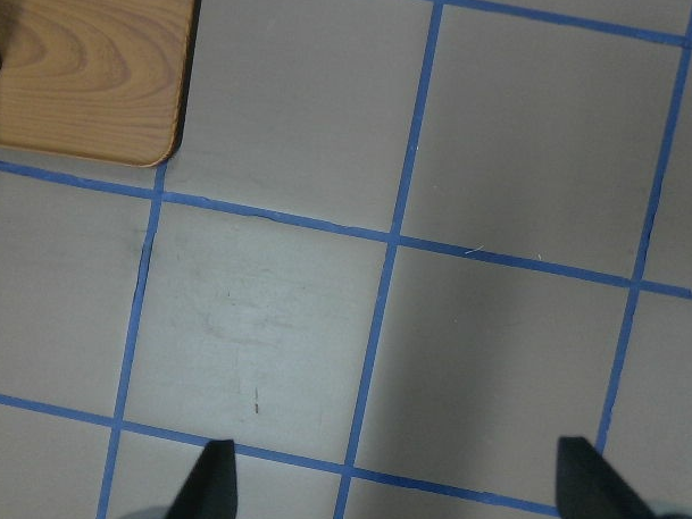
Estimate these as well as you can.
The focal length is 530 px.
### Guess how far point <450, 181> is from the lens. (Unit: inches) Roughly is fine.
20 inches

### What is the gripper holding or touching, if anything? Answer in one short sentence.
The gripper doesn't appear to be holding or touching anything.

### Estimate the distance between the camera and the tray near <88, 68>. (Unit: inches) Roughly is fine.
21 inches

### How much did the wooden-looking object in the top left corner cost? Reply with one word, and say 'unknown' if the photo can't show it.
Unknown

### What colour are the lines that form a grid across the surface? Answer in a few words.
They are blue.

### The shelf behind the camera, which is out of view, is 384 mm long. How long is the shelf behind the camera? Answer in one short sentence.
The shelf behind the camera is 384 mm long.

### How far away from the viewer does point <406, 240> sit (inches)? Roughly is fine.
21 inches

